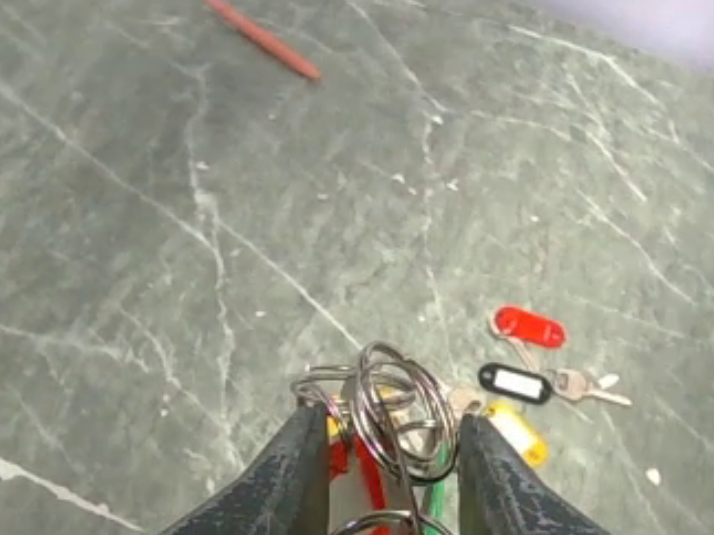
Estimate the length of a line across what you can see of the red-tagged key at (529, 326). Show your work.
True size ≈ 4.8 cm
Edge pixels: (497, 317), (564, 337)
Apparent size = √((564 - 497)² + (337 - 317)²) = 70 px
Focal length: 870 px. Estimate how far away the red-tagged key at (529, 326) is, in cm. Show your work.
Distance from the camera = focal length · true size / apparent size = 870 · 4.8 / 70 = 59.7 cm
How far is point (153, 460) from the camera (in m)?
0.505
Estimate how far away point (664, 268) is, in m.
0.651
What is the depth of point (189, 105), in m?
0.679
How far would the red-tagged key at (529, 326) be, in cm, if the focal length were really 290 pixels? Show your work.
Distance from the camera = focal length · true size / apparent size = 290 · 4.8 / 70 = 19.9 cm
